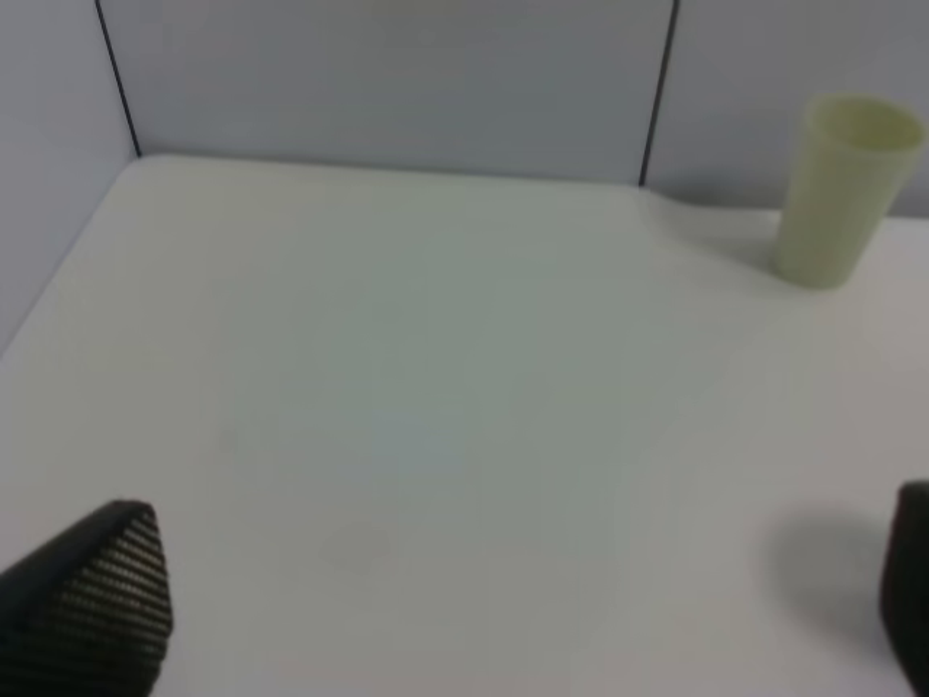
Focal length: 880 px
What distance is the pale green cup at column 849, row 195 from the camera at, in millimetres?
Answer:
458 millimetres.
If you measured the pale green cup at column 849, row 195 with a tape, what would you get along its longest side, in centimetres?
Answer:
10.5 centimetres.
